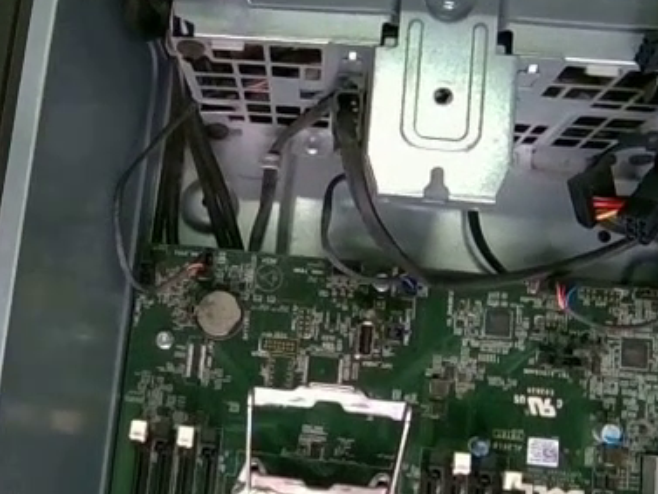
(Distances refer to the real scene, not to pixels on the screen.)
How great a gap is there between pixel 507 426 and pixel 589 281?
7.3 centimetres

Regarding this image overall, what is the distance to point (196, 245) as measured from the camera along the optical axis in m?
0.31

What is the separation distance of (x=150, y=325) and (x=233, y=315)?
3.7cm

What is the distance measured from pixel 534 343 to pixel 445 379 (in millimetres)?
42

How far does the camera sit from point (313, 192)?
325 millimetres

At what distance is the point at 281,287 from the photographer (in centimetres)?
31.0

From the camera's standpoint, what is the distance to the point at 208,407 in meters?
0.30

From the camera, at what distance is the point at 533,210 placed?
33.0 cm

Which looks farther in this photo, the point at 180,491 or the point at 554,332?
the point at 554,332

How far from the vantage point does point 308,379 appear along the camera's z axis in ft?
1.00

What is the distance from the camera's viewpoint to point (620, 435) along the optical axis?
0.31 meters

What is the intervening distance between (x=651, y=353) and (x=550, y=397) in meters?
0.05

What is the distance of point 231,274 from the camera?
1.014ft

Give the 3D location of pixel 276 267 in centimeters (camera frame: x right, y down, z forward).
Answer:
(-2.4, 1.0, 31.1)

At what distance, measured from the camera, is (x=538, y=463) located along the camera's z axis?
30.6 centimetres

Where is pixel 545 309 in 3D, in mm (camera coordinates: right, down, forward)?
(94, 28, 316)

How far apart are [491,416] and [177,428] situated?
0.451 feet

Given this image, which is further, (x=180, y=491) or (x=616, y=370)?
(x=616, y=370)

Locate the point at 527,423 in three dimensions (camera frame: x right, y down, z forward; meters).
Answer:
(0.086, 0.077, 0.308)

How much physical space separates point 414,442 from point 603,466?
3.21 inches
